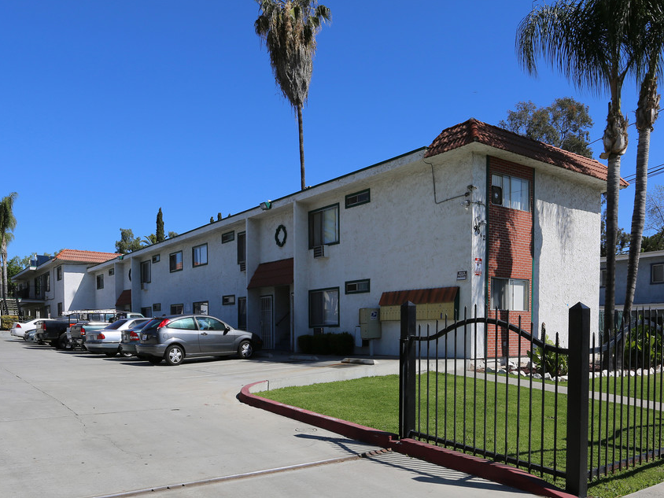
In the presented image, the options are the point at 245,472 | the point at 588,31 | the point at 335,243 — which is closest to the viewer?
the point at 245,472

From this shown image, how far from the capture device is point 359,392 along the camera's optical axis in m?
10.7

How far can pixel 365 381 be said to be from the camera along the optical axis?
12.3 metres

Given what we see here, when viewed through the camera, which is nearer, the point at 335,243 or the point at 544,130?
the point at 335,243

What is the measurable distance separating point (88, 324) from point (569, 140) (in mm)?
30330

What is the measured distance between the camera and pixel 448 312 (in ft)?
52.5

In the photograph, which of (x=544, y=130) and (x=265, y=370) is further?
(x=544, y=130)

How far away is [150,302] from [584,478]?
3444cm

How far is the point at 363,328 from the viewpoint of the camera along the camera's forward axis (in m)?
18.6

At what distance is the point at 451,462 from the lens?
6285 millimetres

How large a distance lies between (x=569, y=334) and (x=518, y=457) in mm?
1470

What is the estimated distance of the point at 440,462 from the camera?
6426 millimetres

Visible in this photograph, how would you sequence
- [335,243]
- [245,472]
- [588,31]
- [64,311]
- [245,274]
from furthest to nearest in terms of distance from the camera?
[64,311]
[245,274]
[335,243]
[588,31]
[245,472]

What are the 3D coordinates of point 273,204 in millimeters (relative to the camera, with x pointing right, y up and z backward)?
(-2385, 1789, -23663)

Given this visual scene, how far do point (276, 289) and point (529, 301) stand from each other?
36.2 feet

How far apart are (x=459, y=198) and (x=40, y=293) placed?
54.5 meters

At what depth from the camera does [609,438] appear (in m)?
7.21

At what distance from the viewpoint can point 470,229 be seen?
1591 cm

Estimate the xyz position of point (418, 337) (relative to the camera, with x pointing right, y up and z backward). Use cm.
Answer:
(100, -101, -669)

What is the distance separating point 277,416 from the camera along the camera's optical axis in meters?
9.22

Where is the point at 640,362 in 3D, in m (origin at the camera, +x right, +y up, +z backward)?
(7.76, -2.86, -14.76)

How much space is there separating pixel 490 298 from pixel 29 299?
5554cm

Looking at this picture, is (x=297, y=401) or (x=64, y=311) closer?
(x=297, y=401)
